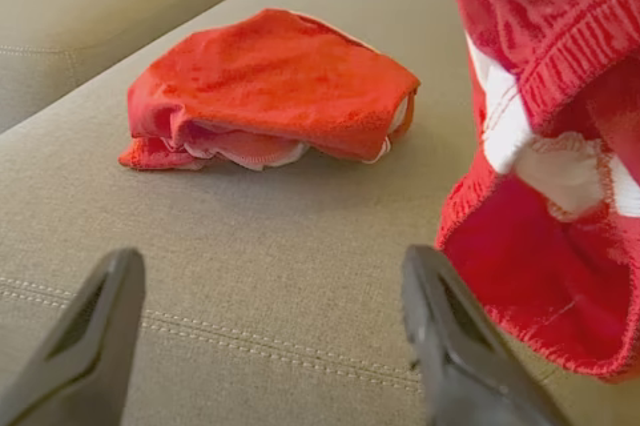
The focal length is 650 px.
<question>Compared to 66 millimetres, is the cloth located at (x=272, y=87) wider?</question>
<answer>yes</answer>
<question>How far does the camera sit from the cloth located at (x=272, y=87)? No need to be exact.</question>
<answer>0.45 metres</answer>
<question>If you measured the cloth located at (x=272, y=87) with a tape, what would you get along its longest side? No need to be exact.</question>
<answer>0.20 metres</answer>
